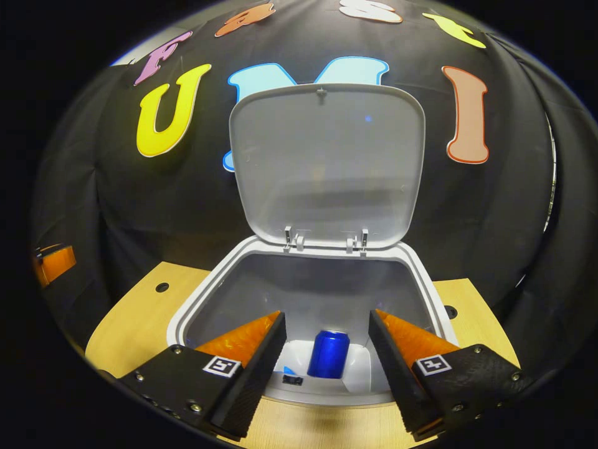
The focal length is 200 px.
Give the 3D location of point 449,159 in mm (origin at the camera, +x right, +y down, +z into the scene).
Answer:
(314, -165, 312)

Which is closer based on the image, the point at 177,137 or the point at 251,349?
the point at 251,349

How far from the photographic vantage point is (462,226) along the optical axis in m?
0.39

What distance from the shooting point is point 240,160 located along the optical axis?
192 mm

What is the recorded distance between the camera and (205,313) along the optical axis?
0.16 meters

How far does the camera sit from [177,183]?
51.2 cm

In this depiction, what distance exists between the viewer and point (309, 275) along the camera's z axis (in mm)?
242

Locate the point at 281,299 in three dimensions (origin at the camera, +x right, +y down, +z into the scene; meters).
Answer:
(-0.030, 0.127, 0.281)

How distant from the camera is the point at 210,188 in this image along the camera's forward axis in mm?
498

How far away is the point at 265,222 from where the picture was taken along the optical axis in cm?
22.9

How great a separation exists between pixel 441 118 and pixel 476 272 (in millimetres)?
579

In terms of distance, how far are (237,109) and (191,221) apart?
1.714 ft

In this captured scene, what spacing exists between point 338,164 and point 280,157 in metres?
0.06

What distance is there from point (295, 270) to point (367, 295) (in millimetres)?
106

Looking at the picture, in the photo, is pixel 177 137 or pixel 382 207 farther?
pixel 177 137

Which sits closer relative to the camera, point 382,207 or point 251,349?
point 251,349

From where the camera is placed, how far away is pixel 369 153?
16.1cm

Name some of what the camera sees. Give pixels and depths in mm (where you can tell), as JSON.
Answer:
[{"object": "raised lid", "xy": [325, 165], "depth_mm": 178}, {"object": "wall", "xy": [499, 212]}, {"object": "bin", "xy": [194, 299], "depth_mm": 153}, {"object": "counter", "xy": [132, 324]}, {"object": "pop can", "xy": [328, 353]}]
